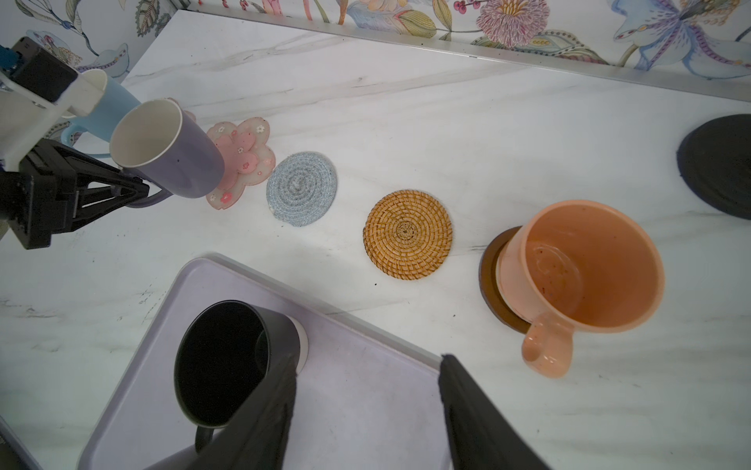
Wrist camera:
<question>Would it be wrong to deny that the purple-grey cup is to the left of the peach mug, from the camera's perspective?</question>
<answer>yes</answer>
<question>To get the peach mug sliding toward the purple-grey cup, which side of it do I hit, right or left, camera view?</question>
<answer>right</answer>
<question>If the pink flower coaster near [241, 141] were pushed a little toward the right edge of the frame, would it get farther from the centre?</question>
<answer>no</answer>
